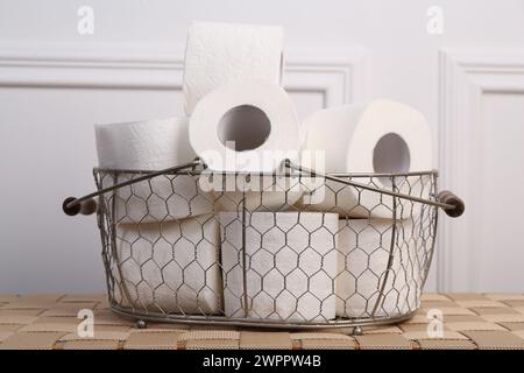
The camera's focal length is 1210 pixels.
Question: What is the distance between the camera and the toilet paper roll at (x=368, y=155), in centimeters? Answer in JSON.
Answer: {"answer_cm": 108.2}

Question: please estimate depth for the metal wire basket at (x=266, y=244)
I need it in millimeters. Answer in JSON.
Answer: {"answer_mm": 1067}

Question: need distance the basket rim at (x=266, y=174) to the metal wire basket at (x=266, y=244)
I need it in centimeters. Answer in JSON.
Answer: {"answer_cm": 6.6}

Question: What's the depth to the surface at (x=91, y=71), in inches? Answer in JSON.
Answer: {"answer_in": 57.7}

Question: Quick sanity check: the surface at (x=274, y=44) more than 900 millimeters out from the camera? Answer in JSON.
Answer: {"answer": true}

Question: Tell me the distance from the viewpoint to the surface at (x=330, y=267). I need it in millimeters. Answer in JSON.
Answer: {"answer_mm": 1080}

